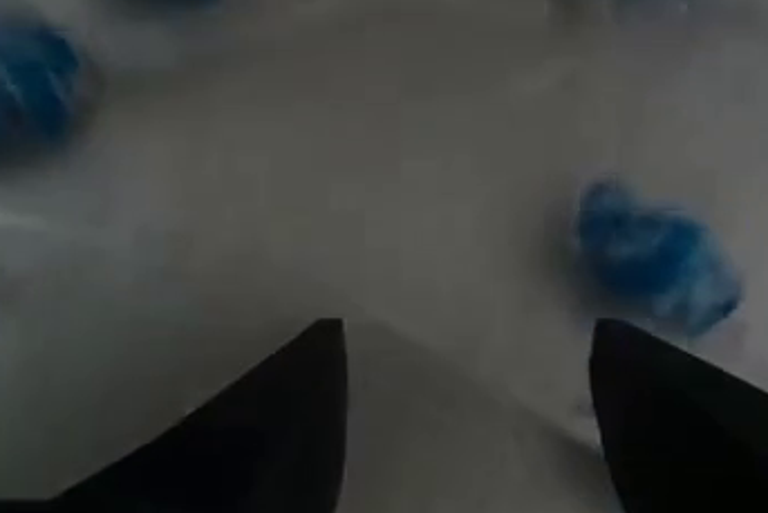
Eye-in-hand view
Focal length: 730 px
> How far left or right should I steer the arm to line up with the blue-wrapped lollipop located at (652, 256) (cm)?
right 3.2
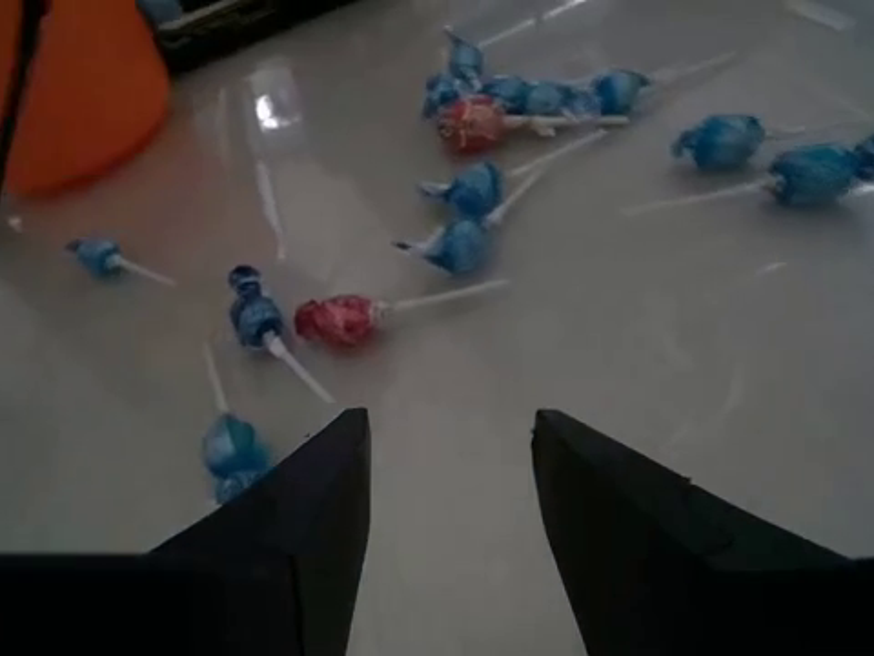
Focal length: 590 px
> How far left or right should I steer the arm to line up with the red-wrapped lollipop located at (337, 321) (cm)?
left 3.4
